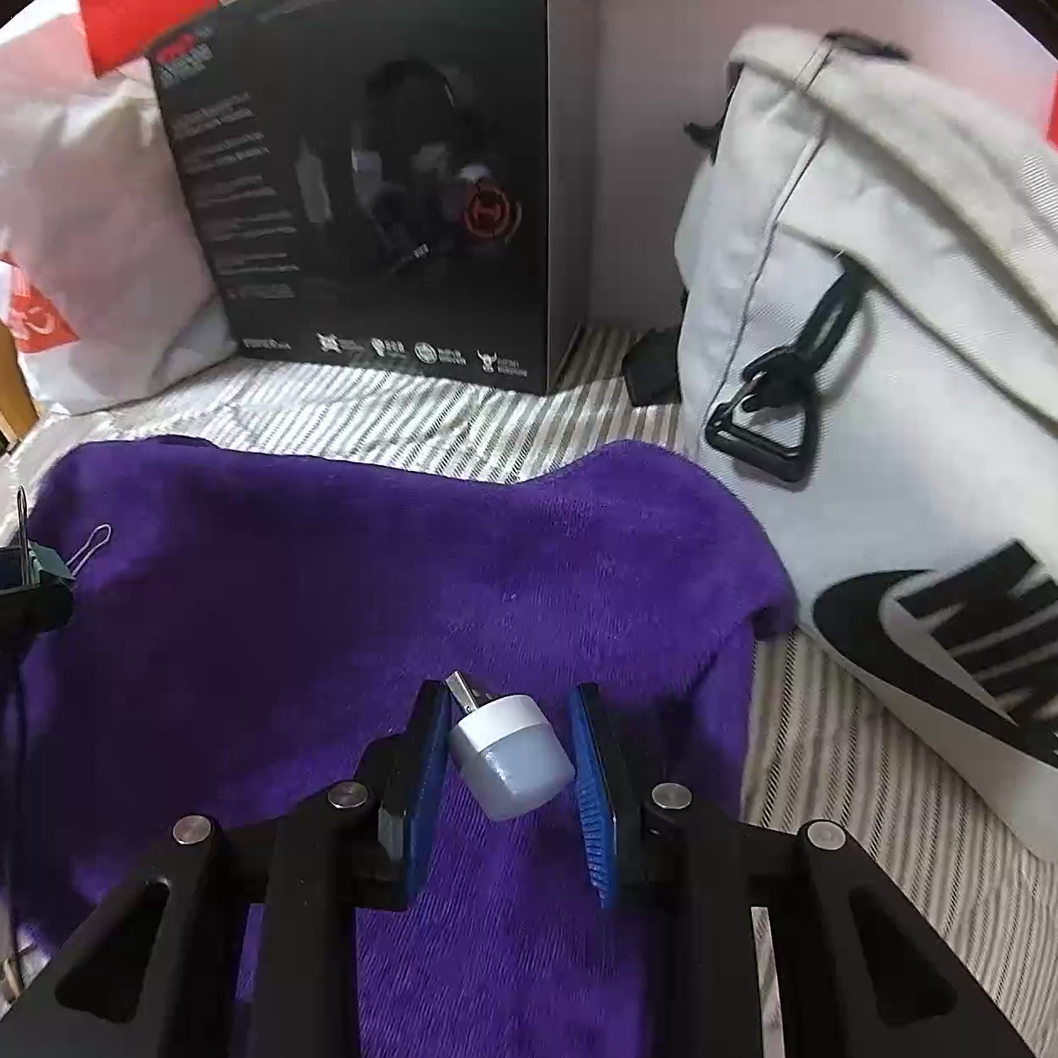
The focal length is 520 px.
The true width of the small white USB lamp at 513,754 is 2.1 cm.
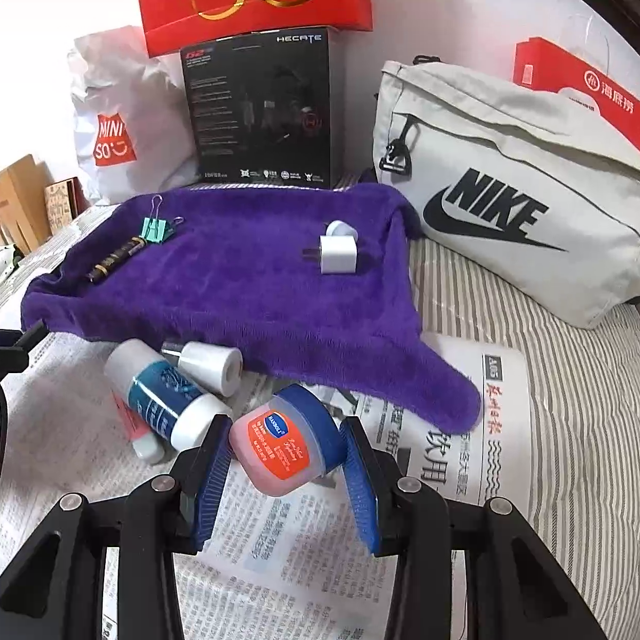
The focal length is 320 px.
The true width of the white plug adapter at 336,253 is 3.0 cm.
